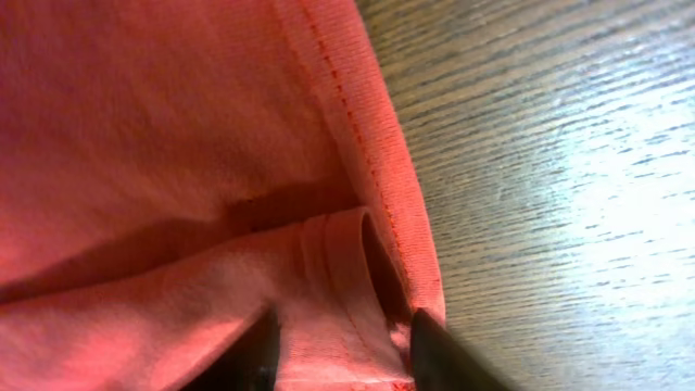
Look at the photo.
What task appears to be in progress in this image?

A piece of red fabric appears to be being folded or handled.

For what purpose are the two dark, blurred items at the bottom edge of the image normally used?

Gripping and holding objects

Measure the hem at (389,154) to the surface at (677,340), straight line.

101 mm

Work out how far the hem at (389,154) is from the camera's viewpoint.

78 mm

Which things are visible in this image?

Red fabric, a wood-grain surface and dark gripper fingers

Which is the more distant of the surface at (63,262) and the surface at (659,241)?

The surface at (63,262)

